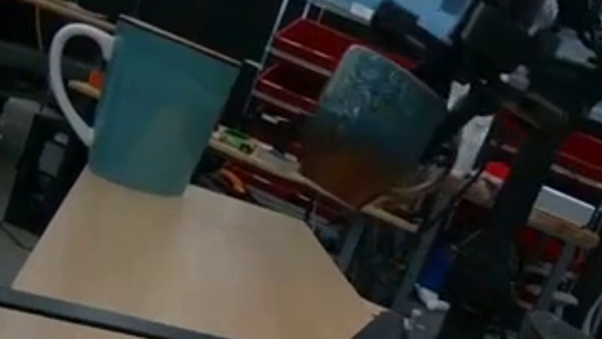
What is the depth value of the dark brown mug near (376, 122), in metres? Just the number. 0.49
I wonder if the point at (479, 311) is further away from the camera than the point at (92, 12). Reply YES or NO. NO
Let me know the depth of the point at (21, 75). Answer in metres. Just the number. 4.07
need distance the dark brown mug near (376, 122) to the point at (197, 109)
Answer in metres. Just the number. 0.14
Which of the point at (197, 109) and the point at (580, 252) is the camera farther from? point at (580, 252)
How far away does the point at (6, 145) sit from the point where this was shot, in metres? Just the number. 4.39
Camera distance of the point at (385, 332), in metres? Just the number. 0.09
